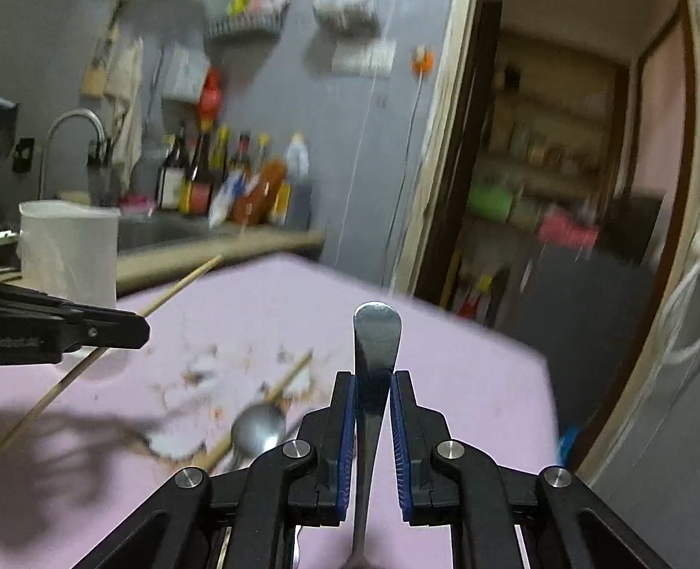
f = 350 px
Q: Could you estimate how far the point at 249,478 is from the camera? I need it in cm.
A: 6.7 centimeters.
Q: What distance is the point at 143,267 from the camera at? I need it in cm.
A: 46.8 centimeters.
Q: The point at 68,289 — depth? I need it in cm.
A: 20.5 centimeters.
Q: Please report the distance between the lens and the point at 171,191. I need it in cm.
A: 86.9 centimeters.
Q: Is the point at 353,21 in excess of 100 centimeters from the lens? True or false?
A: False.
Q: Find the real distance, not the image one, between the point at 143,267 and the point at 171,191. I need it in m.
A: 0.501 meters.
